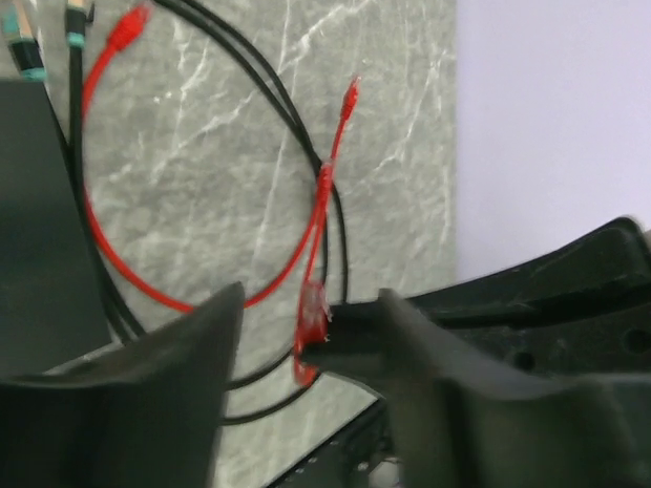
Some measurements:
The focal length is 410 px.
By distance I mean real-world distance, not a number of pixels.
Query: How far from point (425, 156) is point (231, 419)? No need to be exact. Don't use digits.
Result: forty-five centimetres
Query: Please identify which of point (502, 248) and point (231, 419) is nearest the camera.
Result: point (231, 419)
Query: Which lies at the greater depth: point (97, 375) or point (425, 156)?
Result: point (425, 156)
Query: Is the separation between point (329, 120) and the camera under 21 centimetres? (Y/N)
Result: N
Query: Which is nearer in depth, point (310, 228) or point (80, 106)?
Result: point (80, 106)
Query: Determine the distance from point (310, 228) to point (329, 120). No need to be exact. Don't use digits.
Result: twelve centimetres
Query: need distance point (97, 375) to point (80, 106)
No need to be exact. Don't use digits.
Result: twenty-four centimetres
